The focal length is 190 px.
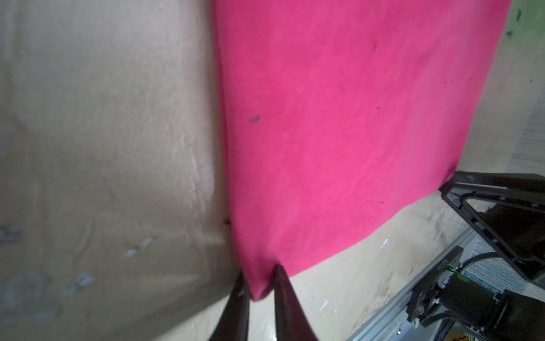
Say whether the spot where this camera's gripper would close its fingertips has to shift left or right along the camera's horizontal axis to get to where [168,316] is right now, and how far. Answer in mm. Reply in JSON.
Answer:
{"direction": "left", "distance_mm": 38}

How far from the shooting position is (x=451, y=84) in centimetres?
12.1

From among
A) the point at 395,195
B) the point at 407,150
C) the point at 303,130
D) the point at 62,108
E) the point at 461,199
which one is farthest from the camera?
the point at 461,199

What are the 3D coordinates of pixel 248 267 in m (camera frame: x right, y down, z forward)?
(-0.007, 0.043, 0.085)

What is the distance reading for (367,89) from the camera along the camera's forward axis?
0.080 metres

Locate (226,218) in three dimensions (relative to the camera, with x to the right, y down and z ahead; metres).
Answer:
(-0.015, 0.020, 0.077)

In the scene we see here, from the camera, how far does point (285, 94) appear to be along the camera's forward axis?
0.063 m

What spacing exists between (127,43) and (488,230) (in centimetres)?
30.2

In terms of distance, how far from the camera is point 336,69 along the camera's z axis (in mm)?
69

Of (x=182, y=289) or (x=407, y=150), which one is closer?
(x=182, y=289)

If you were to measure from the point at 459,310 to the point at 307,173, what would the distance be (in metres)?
0.428

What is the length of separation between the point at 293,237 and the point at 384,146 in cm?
6.5

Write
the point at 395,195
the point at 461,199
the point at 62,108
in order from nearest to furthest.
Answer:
the point at 62,108 → the point at 395,195 → the point at 461,199

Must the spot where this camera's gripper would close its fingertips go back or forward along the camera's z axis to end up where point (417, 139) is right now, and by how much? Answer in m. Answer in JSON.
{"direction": "forward", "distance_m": 0.025}

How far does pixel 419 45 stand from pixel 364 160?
55mm

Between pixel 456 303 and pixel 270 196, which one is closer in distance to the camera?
pixel 270 196

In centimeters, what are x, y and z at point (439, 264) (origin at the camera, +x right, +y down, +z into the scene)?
(30.5, 16.0, 32.7)

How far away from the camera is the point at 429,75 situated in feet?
0.333

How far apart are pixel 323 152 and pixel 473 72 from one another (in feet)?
0.485

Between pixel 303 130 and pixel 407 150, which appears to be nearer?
pixel 303 130

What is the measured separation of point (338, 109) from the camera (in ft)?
0.248

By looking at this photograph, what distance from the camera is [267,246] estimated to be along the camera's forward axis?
0.088 metres

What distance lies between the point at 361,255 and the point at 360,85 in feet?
0.441

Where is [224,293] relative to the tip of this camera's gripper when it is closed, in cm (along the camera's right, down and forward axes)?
(-1.7, 0.5, -0.5)

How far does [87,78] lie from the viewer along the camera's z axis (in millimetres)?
46

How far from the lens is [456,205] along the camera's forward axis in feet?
0.660

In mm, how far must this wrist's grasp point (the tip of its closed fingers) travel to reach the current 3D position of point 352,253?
85
